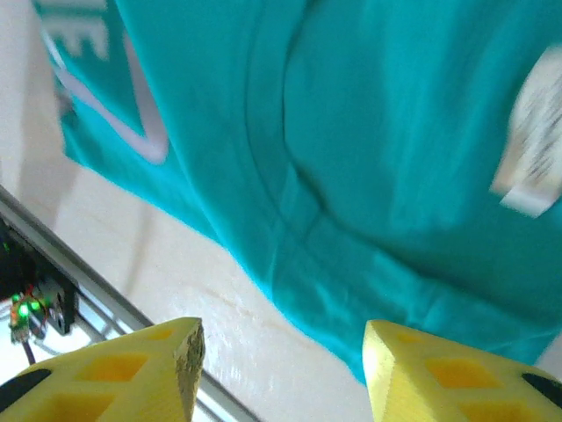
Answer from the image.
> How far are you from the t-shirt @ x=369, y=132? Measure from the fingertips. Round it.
8 cm
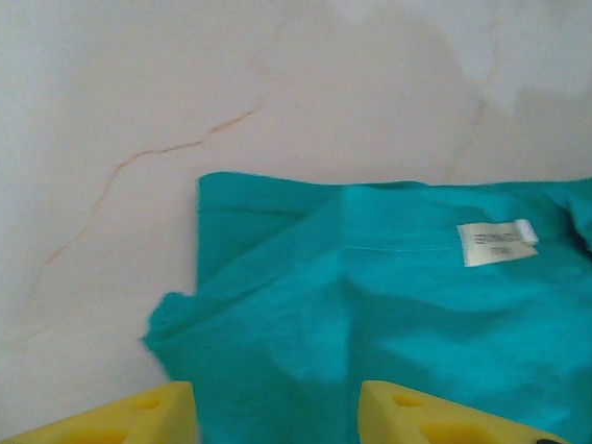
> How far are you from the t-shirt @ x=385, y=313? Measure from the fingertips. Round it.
7 cm
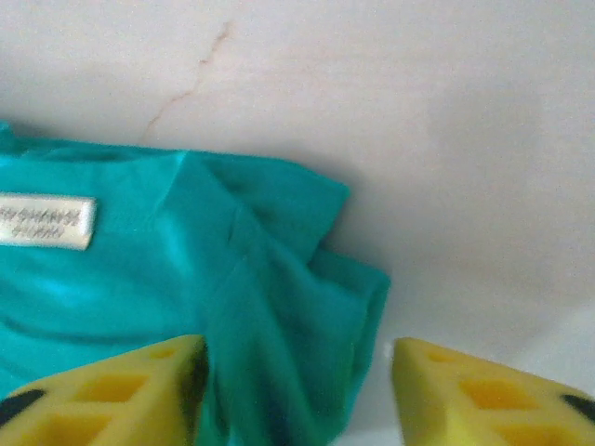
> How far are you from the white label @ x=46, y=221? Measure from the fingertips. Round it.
9 cm
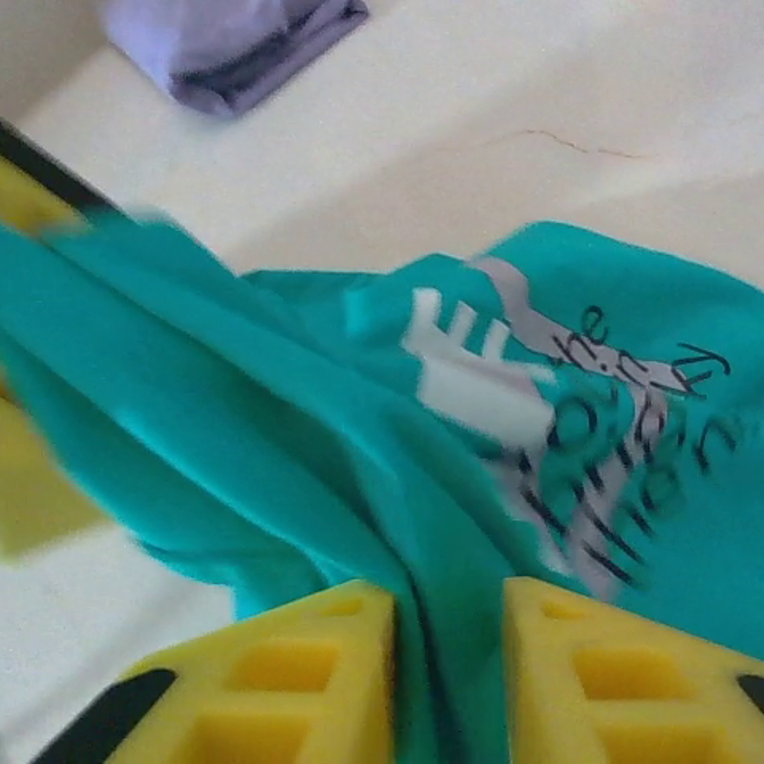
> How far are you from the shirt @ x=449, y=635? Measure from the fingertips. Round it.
1 cm
